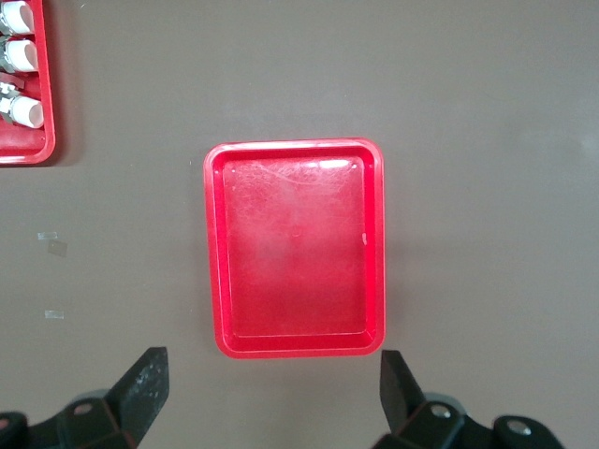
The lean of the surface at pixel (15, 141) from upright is 89°.
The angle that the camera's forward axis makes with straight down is 6°.
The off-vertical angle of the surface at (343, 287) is 89°.
